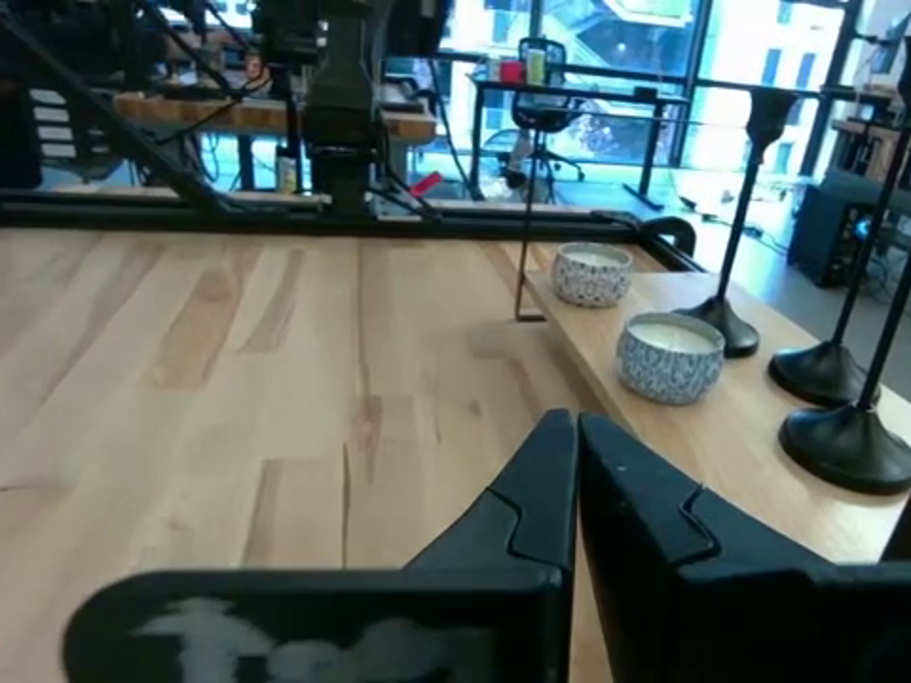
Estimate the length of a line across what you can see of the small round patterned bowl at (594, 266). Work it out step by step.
True span ≈ 5.9 cm
Edge pixels: (552, 269), (629, 280)
Span in pixels = √((629 - 552)² + (280 - 269)²) = 78 px
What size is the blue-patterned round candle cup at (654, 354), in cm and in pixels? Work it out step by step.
True span ≈ 5.7 cm
Edge pixels: (620, 346), (719, 370)
Span in pixels = √((719 - 620)² + (370 - 346)²) = 102 px
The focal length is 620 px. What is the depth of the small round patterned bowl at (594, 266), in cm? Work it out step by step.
Depth = focal length × true span / span in pixels = 620 × 5.9 / 78 = 46.9 cm
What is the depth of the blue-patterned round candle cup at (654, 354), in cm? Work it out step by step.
Depth = focal length × true span / span in pixels = 620 × 5.7 / 102 = 34.6 cm
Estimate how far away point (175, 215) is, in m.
0.67
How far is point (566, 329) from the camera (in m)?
0.43
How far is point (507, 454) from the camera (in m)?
0.37
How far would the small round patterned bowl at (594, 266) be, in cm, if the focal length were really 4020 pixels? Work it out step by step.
Depth = focal length × true span / span in pixels = 4020 × 5.9 / 78 = 304.1 cm
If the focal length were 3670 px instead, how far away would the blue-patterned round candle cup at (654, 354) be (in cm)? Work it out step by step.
Depth = focal length × true span / span in pixels = 3670 × 5.7 / 102 = 205.1 cm
